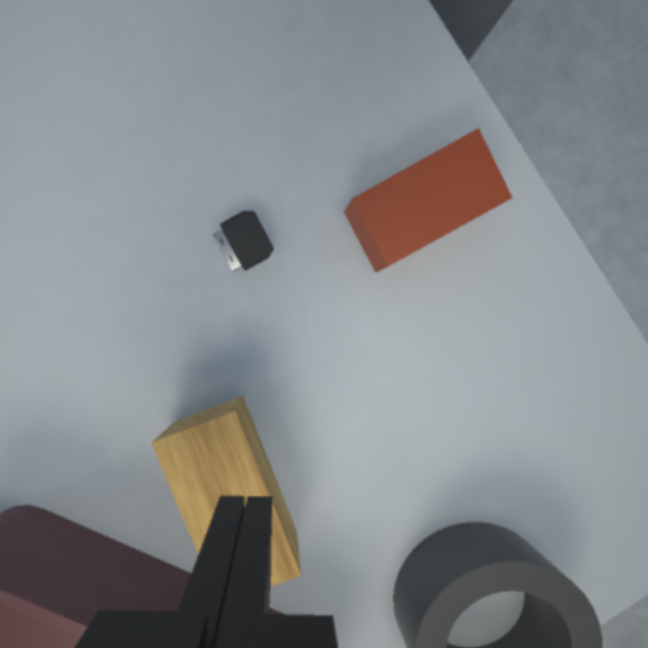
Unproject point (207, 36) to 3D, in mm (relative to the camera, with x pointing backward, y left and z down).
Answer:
(-270, 76, -181)

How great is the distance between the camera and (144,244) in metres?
0.266

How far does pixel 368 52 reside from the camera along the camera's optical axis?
0.282 metres

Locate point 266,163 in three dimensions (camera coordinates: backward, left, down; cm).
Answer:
(-27.5, 3.9, -10.3)

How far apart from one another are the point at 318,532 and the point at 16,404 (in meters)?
0.226

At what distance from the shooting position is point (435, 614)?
0.239 metres

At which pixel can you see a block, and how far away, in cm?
[227, 470], 22.4 cm

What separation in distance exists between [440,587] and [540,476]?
11.0 centimetres

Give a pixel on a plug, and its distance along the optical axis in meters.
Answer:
(243, 241), 0.263 meters

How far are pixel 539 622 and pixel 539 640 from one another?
0.011 meters

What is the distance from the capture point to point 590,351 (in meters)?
0.301

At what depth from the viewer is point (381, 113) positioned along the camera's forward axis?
283 mm

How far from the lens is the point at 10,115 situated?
0.840 feet

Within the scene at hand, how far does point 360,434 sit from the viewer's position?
0.283m

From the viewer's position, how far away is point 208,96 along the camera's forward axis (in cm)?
27.1

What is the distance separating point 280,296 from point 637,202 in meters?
1.322
